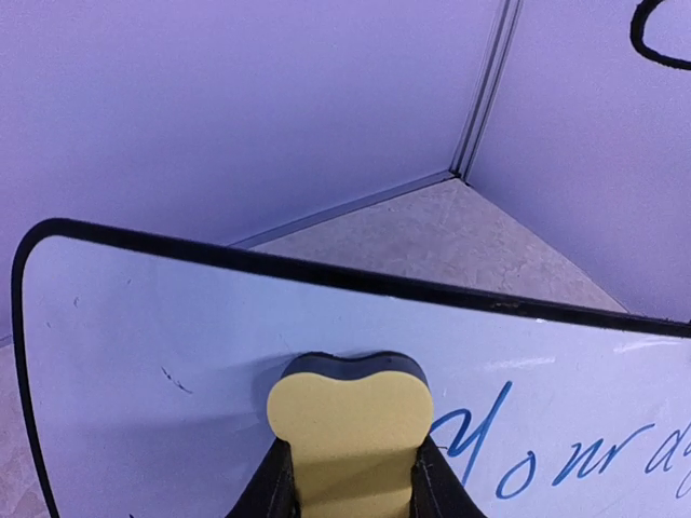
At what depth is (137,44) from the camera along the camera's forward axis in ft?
0.890

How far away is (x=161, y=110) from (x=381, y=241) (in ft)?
1.097

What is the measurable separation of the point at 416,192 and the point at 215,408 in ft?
1.938

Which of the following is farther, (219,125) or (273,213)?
(273,213)

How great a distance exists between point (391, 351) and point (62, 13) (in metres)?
0.353

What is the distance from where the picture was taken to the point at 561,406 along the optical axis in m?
0.110

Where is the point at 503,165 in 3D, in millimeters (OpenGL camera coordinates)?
(310, 186, -694)

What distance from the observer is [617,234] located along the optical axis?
0.544 metres

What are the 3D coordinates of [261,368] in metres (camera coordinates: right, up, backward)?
(-0.025, -0.032, -0.106)

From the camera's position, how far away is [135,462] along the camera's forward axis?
0.100m

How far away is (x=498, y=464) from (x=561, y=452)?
2.6cm

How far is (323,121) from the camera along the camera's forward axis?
1.557ft

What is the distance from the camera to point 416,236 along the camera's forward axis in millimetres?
556

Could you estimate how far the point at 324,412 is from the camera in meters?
0.085

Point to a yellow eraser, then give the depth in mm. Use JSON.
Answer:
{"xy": [351, 425], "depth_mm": 84}

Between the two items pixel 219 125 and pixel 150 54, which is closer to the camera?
pixel 150 54

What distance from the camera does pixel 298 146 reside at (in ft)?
1.558

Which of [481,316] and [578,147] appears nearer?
[481,316]
